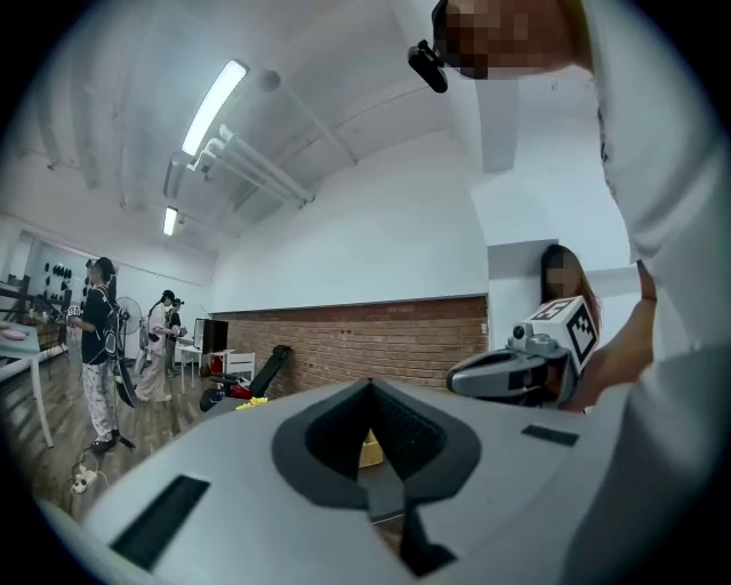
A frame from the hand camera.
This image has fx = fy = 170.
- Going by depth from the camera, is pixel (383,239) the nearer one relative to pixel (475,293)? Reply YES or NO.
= NO.
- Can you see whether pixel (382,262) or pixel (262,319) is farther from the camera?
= pixel (262,319)
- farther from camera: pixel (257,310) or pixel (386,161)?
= pixel (257,310)
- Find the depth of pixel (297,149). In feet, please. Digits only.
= 5.2
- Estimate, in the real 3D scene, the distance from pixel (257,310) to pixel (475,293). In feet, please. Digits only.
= 8.1
